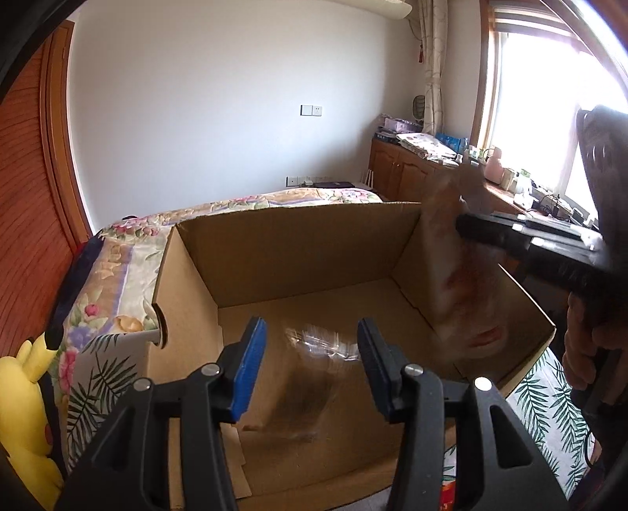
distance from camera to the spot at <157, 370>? 4.1 inches.
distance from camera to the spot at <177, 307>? 6.5 inches.
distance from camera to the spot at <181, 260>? 7.8 inches.
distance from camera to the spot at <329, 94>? 61.1 inches.
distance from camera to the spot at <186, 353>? 6.0 inches.
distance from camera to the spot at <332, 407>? 7.8 inches.
